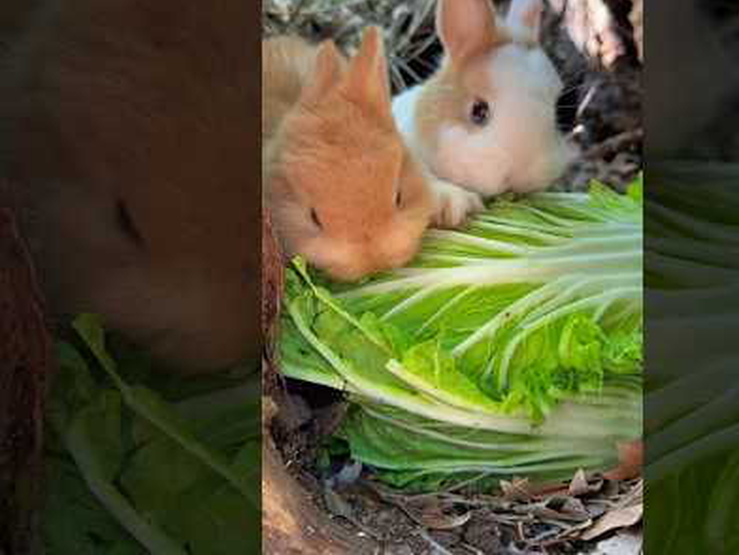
(1) Kindly provide the distance between the white baby rabbit near (485,99) and the leafy green vegetable near (485,342). A rough figure will do.
Solution: 11 centimeters.
